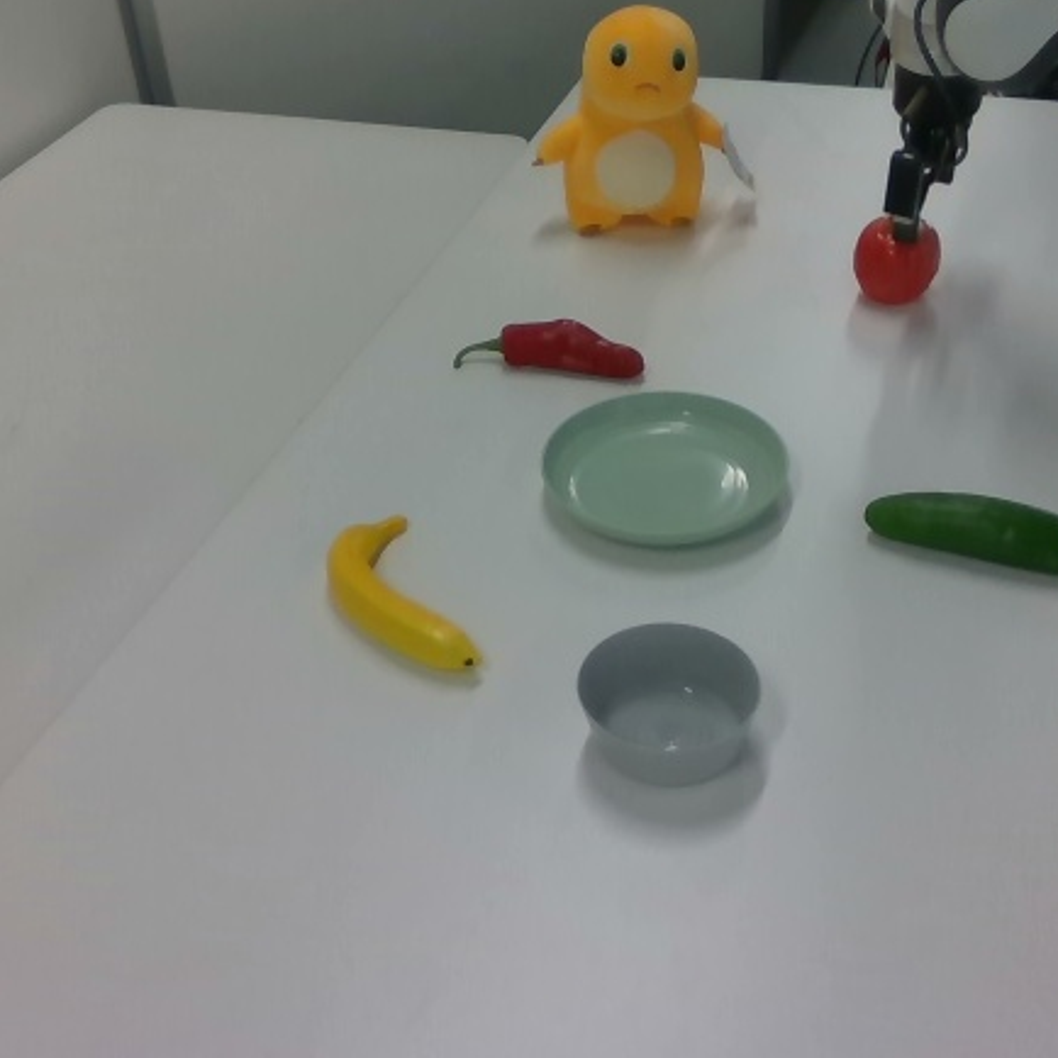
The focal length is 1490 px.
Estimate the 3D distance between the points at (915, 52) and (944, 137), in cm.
10.4
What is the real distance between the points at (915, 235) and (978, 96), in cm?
13.8
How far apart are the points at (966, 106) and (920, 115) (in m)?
0.038
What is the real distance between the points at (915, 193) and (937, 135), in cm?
5.5
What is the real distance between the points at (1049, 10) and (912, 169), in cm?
24.5
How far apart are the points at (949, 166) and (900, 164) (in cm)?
13.7
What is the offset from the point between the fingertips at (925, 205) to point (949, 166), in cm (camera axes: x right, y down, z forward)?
2.5, -3.8, 0.8
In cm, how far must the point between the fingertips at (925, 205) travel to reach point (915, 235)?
5.1
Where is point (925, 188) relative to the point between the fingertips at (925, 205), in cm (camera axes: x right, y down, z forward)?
-2.0, -0.2, -7.2
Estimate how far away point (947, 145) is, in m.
1.305
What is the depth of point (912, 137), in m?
1.295
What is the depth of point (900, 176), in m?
1.295
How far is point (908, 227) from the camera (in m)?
1.344
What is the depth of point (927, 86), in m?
1.265
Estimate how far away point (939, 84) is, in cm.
125.0
